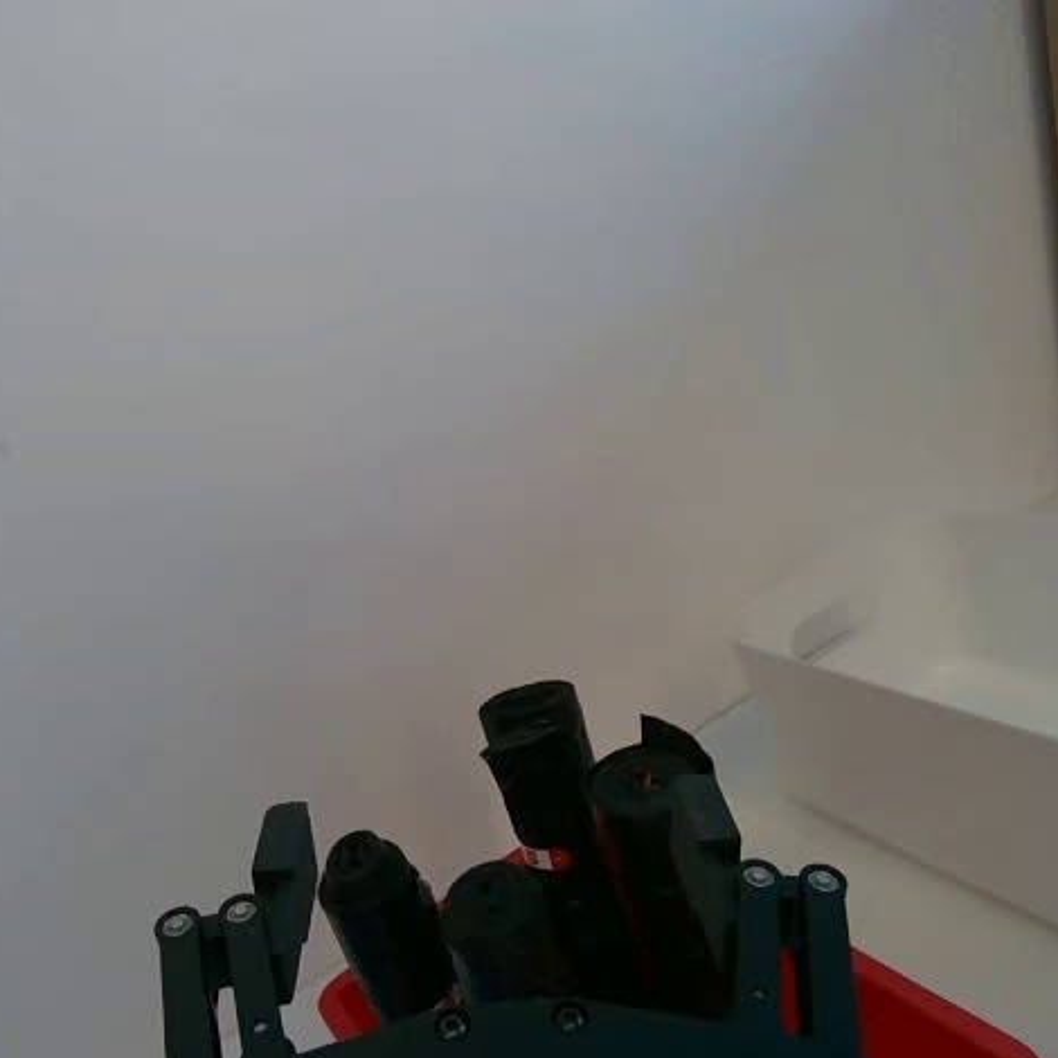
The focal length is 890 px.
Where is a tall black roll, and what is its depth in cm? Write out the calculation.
Location: (379, 906)
Edges: (341, 943), (433, 901)
Apparent size = sqrt((433 - 341)^2 + (943 - 901)^2) = 101 px
Physical size: about 3.7 cm
Distance = focal length * physical size / apparent size = 890 * 3.7 / 101 = 32.6 cm
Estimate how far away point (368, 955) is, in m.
0.332
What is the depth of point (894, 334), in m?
0.693
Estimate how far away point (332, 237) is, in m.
0.477
